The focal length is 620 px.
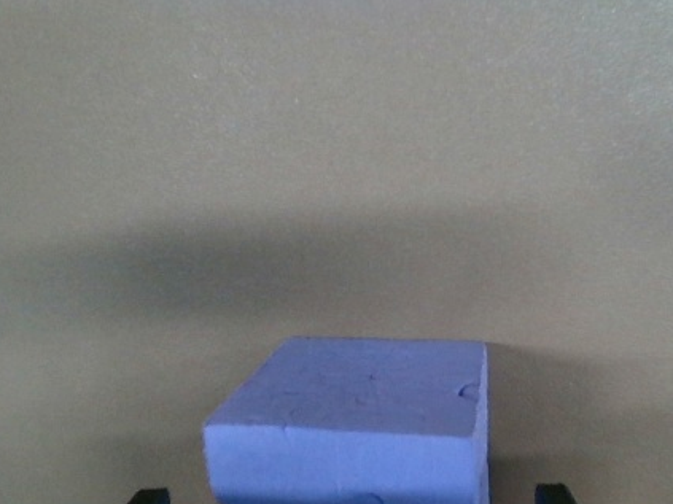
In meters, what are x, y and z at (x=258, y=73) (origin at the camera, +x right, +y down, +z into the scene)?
(-0.022, -0.050, 0.178)

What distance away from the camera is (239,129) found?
182mm

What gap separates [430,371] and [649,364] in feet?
0.209

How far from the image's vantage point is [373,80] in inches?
6.66

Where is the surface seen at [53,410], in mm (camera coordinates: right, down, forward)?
(-97, 55, 220)

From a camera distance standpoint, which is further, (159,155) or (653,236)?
(159,155)

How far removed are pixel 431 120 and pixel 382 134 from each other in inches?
0.56

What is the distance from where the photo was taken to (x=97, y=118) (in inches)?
7.63

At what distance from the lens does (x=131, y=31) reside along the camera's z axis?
0.609 ft

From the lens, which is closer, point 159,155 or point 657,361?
point 657,361

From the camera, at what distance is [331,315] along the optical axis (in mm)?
185

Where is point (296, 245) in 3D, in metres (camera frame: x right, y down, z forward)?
(-0.011, -0.002, 0.184)

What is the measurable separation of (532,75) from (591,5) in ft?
0.072

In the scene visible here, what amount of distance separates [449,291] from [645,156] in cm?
6.3

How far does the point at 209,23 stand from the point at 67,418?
0.460 feet

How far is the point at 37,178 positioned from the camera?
20.4 cm

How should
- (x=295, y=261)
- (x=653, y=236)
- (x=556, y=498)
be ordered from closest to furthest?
(x=556, y=498)
(x=653, y=236)
(x=295, y=261)

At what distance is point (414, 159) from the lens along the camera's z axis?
0.170 m

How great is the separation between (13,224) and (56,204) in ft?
0.059

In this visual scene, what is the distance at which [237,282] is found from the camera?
0.191 metres

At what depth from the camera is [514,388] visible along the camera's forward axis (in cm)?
17.4

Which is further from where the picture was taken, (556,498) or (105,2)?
(105,2)

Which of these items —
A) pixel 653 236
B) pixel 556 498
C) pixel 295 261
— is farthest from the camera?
pixel 295 261
